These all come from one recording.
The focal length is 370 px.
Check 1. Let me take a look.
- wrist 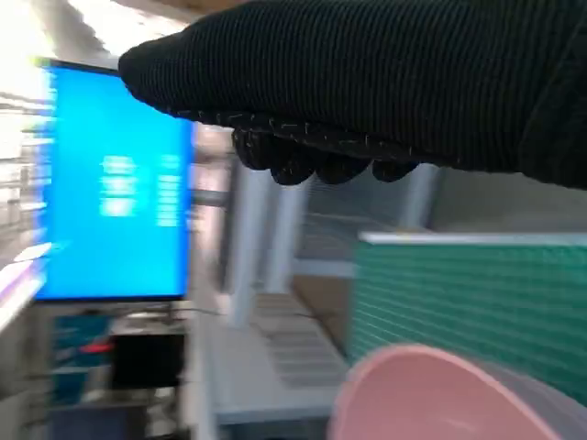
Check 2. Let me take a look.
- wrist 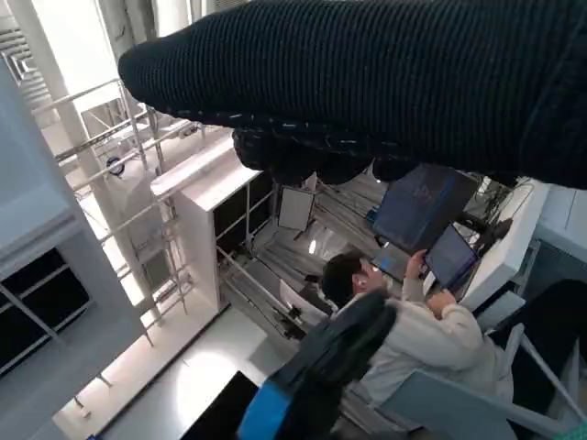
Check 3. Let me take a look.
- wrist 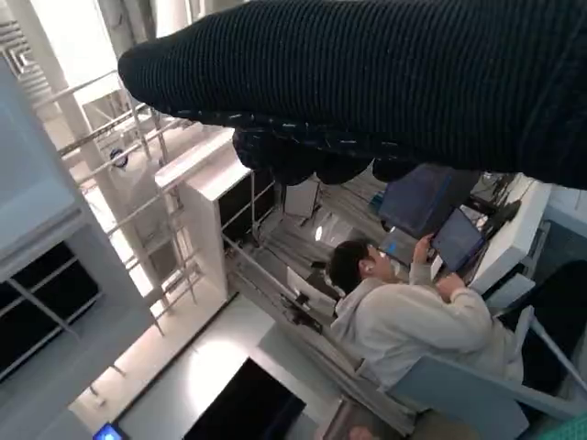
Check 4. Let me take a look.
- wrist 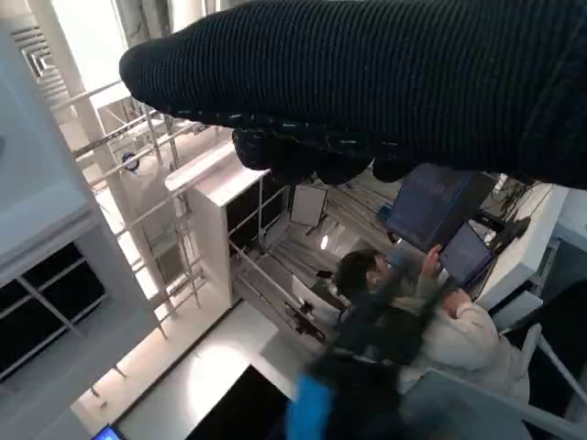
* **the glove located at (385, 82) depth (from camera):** 58 mm
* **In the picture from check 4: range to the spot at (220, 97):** 73 mm
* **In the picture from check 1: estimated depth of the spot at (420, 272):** 312 mm
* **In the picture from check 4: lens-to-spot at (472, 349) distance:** 946 mm
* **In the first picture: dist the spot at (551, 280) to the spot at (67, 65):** 672 mm
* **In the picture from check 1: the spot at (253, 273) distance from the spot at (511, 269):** 433 mm
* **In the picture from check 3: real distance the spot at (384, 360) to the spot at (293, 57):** 1173 mm
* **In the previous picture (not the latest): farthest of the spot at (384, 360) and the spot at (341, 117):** The spot at (384, 360)
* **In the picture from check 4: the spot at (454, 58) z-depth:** 53 mm
